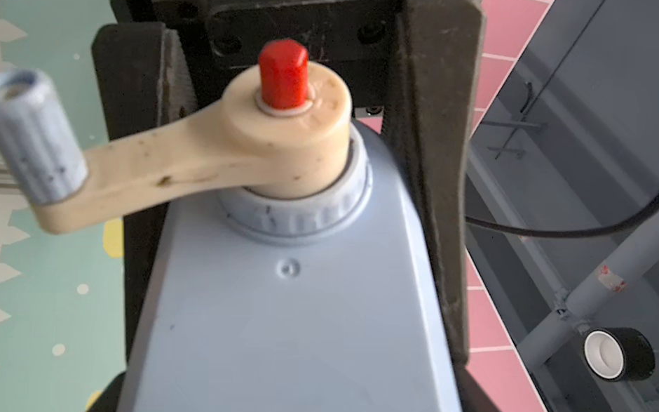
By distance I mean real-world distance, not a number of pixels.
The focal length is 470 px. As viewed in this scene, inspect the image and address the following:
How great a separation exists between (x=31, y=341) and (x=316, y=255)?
64.1 centimetres

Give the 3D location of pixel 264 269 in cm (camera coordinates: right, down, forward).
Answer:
(-1.2, 1.0, 8.8)

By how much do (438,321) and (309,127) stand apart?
3.8cm

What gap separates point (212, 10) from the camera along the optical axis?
0.108 meters

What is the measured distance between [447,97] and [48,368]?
2.091ft

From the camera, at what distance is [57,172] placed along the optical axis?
7.1 cm

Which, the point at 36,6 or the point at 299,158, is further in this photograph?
the point at 36,6

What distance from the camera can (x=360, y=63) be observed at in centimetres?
12.6

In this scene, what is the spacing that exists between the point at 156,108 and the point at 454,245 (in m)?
0.075

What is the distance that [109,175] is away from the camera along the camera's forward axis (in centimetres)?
7.9

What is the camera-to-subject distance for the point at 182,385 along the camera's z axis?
76 millimetres

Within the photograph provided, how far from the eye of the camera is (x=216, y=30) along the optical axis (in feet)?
0.368

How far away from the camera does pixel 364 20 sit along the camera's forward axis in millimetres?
115

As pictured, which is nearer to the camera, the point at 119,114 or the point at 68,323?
the point at 119,114

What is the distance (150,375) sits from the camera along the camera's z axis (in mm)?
77

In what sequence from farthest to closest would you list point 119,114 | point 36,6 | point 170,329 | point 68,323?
1. point 68,323
2. point 36,6
3. point 119,114
4. point 170,329

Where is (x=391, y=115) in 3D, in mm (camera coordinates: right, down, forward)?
(15, -22, 120)

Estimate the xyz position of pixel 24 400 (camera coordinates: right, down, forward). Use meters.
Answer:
(-0.358, 0.207, 0.550)

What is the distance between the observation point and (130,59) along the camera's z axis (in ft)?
0.364

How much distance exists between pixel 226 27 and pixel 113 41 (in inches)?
1.15

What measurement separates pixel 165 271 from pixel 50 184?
2.5 cm

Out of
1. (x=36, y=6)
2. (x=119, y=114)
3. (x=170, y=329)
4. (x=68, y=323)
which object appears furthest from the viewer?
(x=68, y=323)
